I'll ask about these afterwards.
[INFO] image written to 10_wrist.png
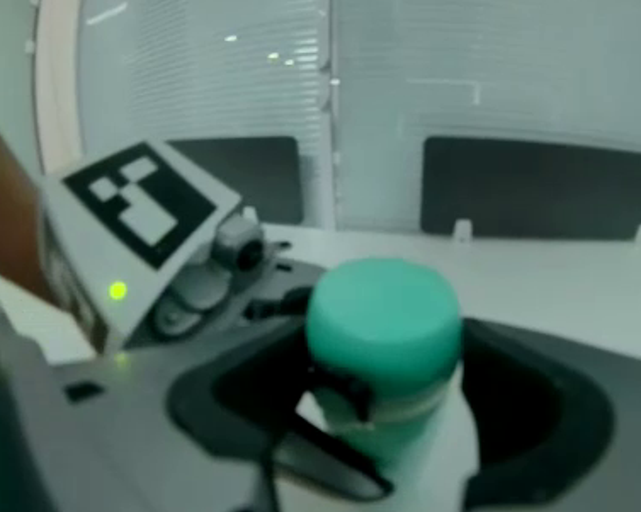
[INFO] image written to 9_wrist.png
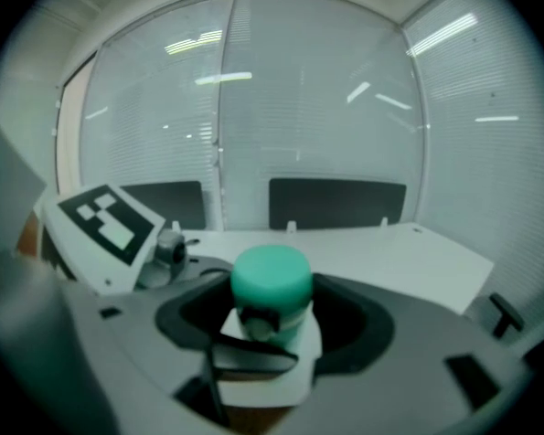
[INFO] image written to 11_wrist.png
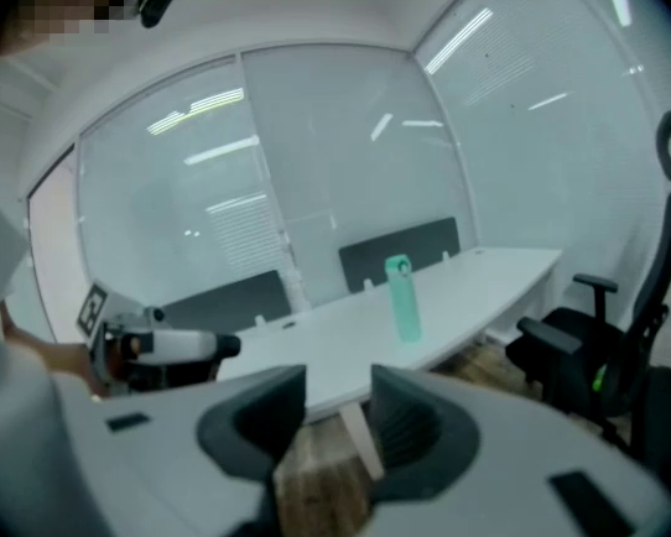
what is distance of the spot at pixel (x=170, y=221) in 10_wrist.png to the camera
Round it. about 10 centimetres
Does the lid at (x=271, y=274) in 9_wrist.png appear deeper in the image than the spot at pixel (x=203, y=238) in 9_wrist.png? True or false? false
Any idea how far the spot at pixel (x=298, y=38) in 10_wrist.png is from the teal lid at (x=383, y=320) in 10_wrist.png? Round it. about 69 centimetres
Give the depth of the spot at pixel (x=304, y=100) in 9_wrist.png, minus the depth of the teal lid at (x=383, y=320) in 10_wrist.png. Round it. 41 centimetres
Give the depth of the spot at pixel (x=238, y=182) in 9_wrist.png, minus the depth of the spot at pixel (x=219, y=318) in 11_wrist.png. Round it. -21 centimetres
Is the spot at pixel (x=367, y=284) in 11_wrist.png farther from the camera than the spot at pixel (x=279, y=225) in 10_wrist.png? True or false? true
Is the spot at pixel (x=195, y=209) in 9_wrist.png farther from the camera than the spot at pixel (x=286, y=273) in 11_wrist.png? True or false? false
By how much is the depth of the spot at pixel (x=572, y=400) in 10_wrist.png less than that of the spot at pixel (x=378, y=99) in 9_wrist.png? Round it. 44 centimetres
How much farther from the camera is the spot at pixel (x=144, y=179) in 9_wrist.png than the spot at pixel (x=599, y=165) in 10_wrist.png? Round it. 21 centimetres
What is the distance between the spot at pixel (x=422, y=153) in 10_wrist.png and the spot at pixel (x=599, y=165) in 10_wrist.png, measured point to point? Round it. about 45 centimetres
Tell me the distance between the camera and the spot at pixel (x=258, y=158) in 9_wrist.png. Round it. about 57 centimetres
